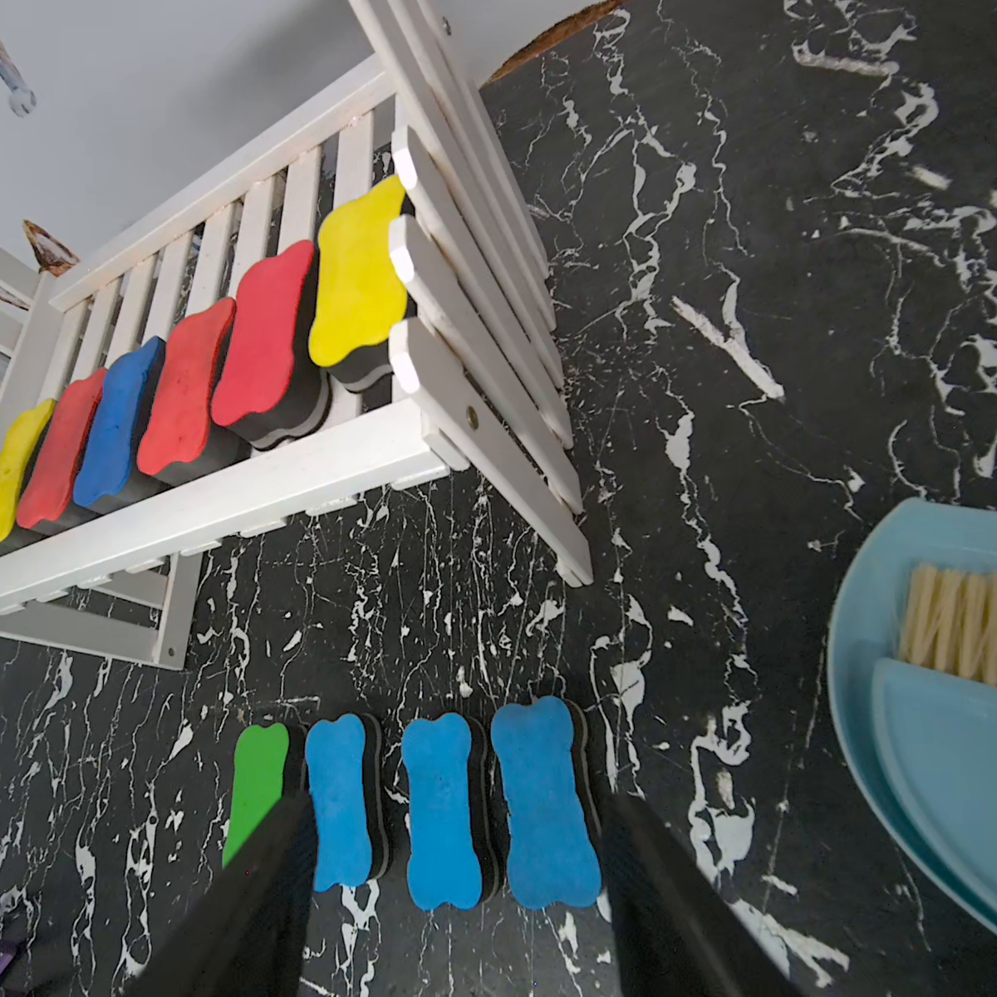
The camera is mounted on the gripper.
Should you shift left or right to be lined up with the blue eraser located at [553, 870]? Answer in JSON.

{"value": "right"}

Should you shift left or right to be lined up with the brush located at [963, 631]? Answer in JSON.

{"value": "right"}

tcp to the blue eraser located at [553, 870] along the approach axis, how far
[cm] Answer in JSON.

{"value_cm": 7.3}

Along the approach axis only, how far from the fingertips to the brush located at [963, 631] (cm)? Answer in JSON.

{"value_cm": 9.2}

